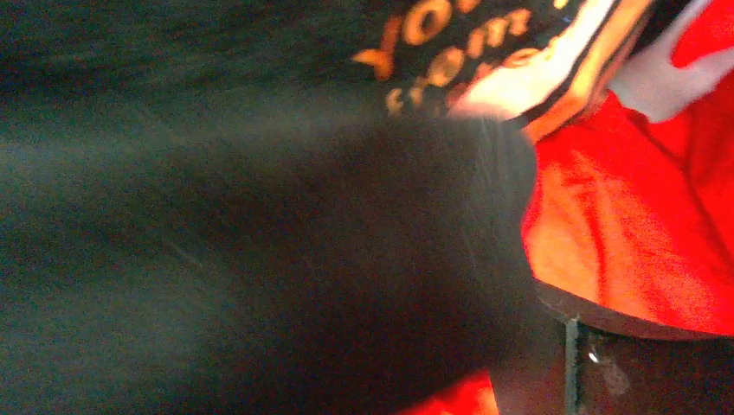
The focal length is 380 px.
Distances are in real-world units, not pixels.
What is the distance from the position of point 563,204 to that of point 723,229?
94 millimetres

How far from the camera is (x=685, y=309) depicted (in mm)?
233

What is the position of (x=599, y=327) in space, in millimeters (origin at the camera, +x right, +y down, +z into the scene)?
(46, 22, 72)

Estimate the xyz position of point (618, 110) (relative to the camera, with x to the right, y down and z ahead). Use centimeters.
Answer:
(21.4, -8.5, 31.0)

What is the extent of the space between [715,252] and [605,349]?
0.834 feet

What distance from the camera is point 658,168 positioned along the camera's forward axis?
278 millimetres

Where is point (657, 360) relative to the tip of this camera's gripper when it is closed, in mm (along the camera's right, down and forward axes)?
(46, 4, -95)

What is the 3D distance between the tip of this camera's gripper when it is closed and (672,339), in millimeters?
108

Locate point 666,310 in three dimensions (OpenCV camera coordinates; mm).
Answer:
(193, 63, 235)

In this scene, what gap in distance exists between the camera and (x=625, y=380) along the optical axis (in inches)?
2.40

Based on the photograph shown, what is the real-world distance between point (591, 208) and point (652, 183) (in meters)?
0.05

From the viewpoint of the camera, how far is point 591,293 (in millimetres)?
247

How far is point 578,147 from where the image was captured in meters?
0.29

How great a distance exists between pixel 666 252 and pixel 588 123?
118 mm

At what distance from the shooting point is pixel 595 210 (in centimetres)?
26.9

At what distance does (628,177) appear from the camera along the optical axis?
0.28 metres

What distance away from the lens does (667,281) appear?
241mm

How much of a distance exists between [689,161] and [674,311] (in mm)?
118

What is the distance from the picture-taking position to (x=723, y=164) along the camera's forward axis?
252 mm
